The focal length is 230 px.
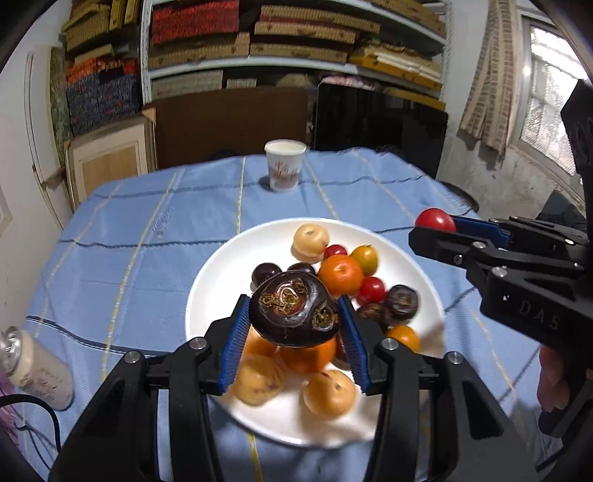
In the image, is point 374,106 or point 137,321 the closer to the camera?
point 137,321

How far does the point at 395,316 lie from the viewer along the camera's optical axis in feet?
0.689

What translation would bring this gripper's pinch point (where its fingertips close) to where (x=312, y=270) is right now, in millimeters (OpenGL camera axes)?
(20, 8, -102)

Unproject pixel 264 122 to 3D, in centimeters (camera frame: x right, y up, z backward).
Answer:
(-15.1, 64.7, -107.8)

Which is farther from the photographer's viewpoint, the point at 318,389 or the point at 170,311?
the point at 170,311

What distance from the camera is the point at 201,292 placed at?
0.202 m

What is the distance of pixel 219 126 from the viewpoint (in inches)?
40.56

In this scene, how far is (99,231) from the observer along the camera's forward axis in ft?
0.975

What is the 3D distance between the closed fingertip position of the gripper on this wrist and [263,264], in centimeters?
10.9

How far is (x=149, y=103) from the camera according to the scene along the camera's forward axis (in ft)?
2.758

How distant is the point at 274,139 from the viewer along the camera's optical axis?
1.151 metres

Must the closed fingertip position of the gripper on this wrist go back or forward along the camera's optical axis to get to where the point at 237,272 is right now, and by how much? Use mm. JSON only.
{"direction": "forward", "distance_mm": 113}

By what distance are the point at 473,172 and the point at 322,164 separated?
1.366 m

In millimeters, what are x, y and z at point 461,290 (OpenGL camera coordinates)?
(228, -63, -242)

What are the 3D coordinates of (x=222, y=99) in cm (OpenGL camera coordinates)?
(-35.8, 74.2, -95.4)

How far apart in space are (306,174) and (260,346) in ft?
1.275

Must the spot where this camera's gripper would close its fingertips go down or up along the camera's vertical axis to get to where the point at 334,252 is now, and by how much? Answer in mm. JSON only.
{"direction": "up", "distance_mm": 25}

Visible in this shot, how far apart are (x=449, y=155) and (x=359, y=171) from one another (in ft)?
4.580

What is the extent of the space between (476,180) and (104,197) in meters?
1.882

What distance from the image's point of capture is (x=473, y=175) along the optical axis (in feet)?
3.781

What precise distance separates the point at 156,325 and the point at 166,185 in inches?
12.99

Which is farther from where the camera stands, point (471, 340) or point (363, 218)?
point (363, 218)

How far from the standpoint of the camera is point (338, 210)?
0.388m

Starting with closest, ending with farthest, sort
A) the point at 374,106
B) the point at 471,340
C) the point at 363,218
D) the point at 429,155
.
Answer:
the point at 471,340 < the point at 363,218 < the point at 374,106 < the point at 429,155

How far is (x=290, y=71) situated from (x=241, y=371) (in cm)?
137.0

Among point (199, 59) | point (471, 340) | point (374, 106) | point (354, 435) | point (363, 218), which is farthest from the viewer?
point (374, 106)

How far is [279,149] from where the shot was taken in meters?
0.374
